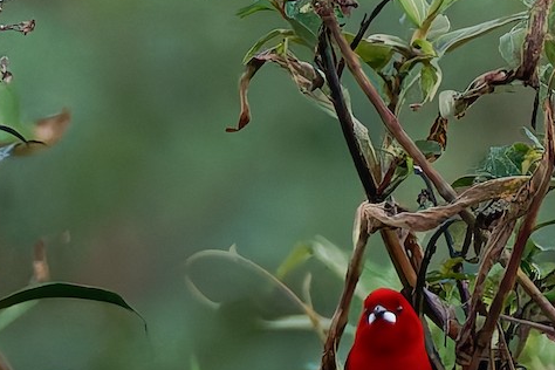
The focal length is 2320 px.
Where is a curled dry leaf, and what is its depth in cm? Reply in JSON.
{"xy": [439, 212], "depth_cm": 134.0}
